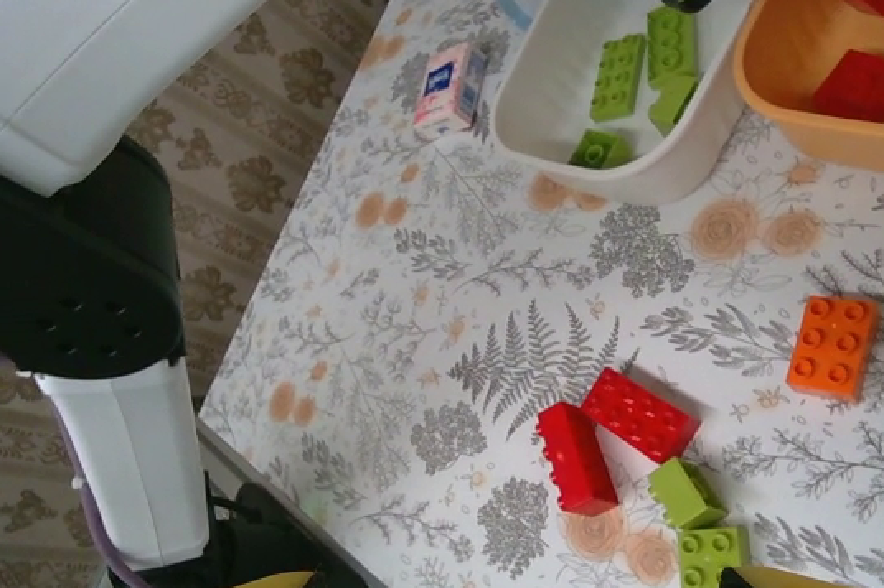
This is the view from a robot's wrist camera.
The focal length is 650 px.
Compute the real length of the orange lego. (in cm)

Approximately 4.9 cm

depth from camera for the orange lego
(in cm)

Approximately 31.4 cm

